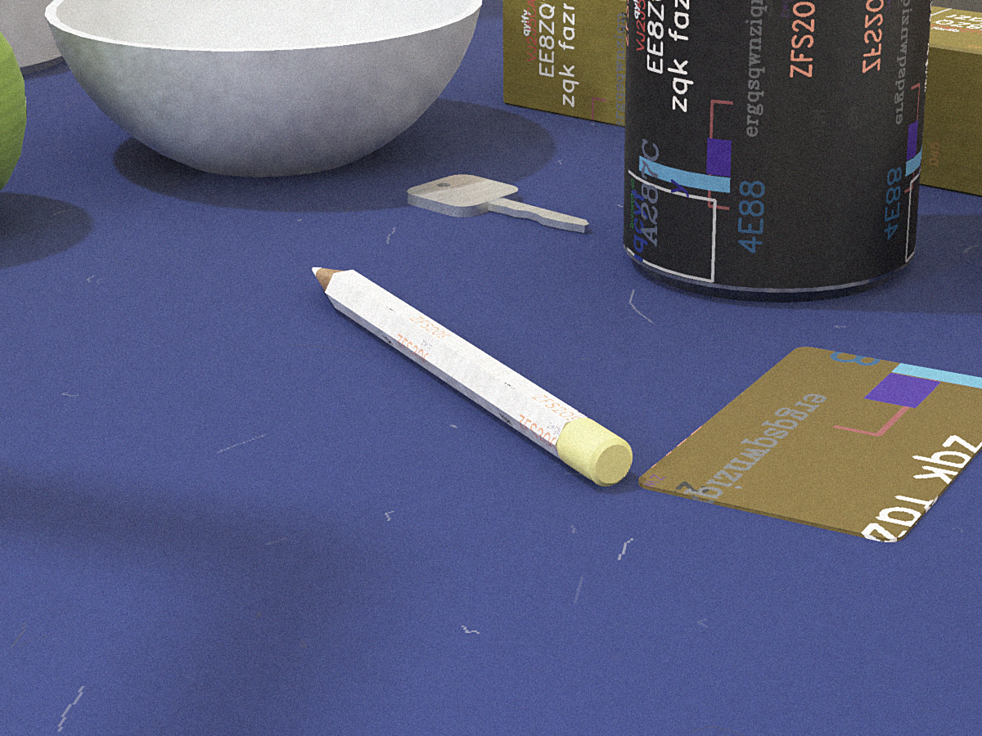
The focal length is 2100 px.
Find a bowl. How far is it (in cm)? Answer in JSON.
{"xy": [263, 87], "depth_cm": 57.2}
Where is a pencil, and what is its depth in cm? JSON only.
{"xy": [481, 378], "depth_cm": 44.3}
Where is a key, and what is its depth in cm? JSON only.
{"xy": [484, 199], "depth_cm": 58.0}
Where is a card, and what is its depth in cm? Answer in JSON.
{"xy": [832, 444], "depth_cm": 42.6}
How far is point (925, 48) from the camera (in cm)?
50.4
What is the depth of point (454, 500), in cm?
40.5
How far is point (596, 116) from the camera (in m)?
0.667
